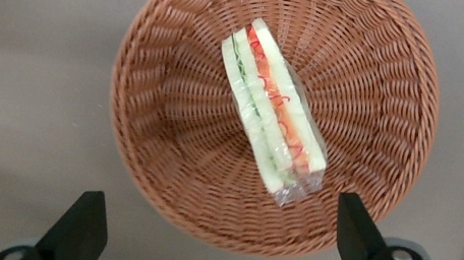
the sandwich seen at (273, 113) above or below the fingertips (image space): Above.
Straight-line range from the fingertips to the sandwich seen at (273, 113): 14.5 centimetres.
